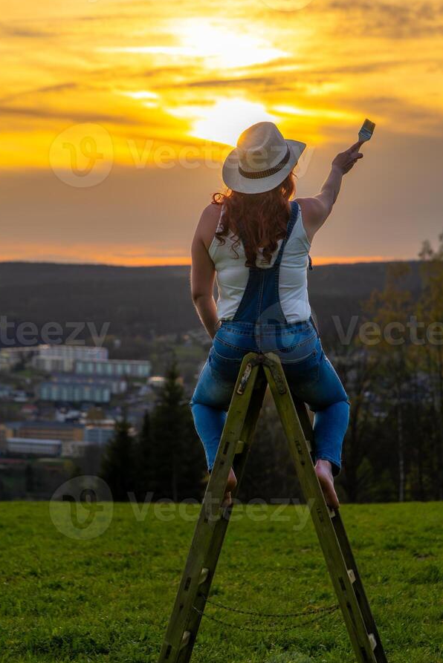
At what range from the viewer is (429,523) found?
10.6m

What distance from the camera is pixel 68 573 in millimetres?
8394

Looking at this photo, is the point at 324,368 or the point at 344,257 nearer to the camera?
the point at 324,368

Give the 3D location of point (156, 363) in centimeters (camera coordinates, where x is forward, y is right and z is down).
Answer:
(5129, -373, 183)

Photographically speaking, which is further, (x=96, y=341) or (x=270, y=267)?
(x=96, y=341)

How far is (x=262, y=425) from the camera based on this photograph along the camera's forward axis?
109 ft

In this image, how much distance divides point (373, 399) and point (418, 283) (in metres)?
5.24

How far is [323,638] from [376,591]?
1.53 metres

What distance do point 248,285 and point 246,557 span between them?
227 inches

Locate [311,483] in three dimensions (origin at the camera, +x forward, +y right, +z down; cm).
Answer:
(383, 39, 65)

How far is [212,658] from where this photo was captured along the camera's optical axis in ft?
18.4

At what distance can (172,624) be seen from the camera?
152 inches

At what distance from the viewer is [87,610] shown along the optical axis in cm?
693

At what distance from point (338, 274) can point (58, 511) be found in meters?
25.2

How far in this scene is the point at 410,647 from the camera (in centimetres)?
573

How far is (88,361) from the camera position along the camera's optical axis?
186 feet

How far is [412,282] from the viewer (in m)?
35.9

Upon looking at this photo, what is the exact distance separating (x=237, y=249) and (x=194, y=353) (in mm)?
45183

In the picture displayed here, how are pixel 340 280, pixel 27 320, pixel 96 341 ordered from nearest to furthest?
pixel 340 280 → pixel 27 320 → pixel 96 341

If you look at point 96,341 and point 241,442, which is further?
point 96,341

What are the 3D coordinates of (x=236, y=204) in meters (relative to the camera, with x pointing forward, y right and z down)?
(3.85, 0.07, -0.55)

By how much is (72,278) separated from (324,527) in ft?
166

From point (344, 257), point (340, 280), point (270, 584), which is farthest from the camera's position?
point (340, 280)
